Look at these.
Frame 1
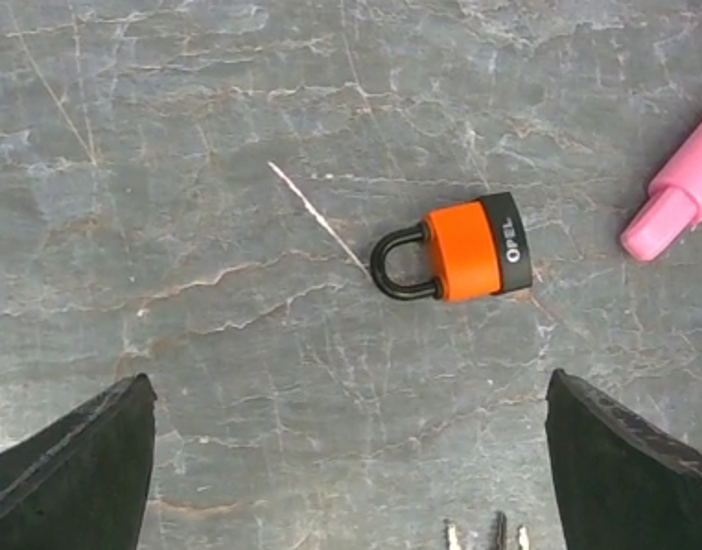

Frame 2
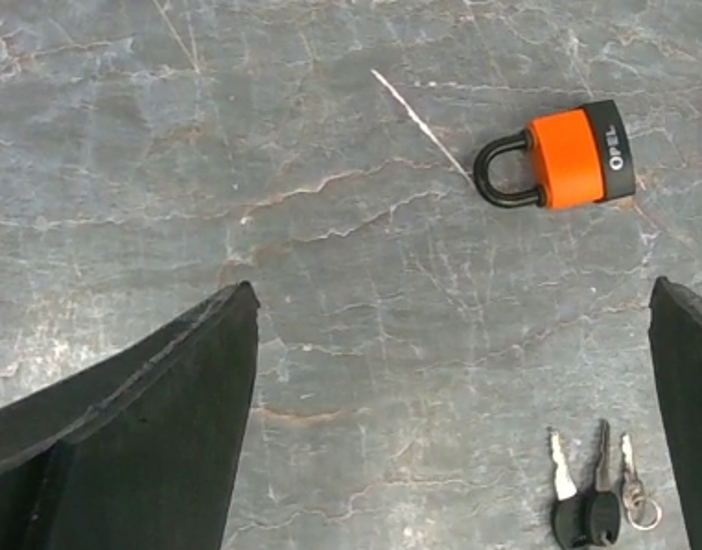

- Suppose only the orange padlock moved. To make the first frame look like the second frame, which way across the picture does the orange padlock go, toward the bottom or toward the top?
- toward the top
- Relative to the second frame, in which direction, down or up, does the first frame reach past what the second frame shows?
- up
